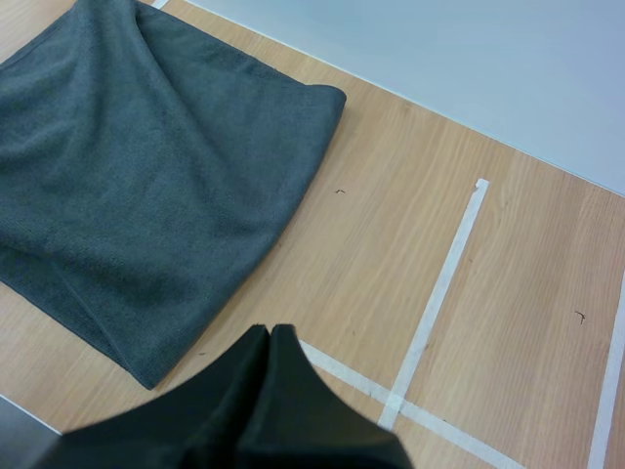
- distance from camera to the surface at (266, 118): 411 mm
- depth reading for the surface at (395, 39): 467 mm
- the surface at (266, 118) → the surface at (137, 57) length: 172 mm
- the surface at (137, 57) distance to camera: 433 mm
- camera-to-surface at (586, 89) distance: 452 mm
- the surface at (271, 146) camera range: 398 mm
